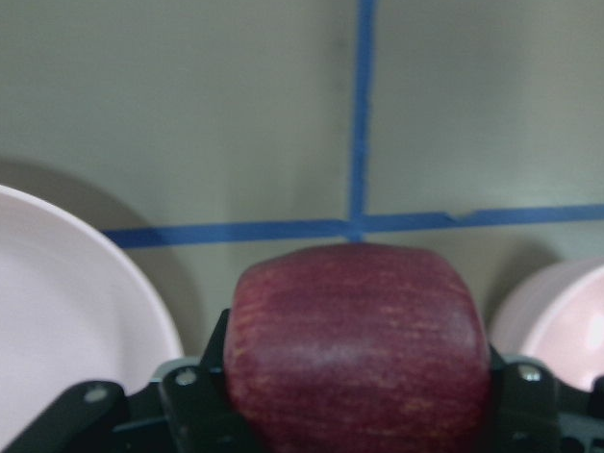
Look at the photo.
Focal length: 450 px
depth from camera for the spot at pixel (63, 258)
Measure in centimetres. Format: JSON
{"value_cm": 19.4}
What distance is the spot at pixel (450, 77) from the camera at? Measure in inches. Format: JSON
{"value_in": 9.2}
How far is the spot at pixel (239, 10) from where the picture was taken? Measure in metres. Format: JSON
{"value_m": 0.203}
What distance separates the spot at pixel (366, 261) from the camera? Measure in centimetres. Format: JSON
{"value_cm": 12.0}
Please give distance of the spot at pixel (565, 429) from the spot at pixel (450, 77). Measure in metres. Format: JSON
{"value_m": 0.186}
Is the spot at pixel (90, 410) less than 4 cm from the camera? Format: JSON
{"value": false}
